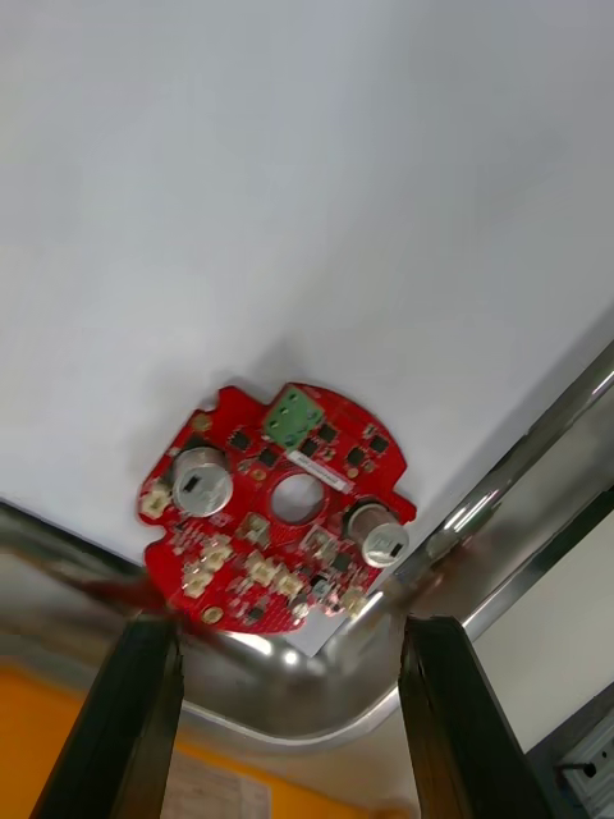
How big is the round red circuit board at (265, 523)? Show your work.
True span ≈ 9.1 cm
Edge pixels: (207, 623), (340, 395)
Span in pixels = √((340 − 207)² + (623 − 395)²) = 264 px
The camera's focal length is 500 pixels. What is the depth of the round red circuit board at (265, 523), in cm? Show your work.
Distance from the camera = focal length × true span / span in pixels = 500 × 9.1 / 264 = 17.2 cm
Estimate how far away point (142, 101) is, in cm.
12.5
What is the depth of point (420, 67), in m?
0.13
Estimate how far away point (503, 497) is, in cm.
18.1
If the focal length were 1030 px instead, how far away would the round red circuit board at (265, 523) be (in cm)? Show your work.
Distance from the camera = focal length × true span / span in pixels = 1030 × 9.1 / 264 = 35.5 cm
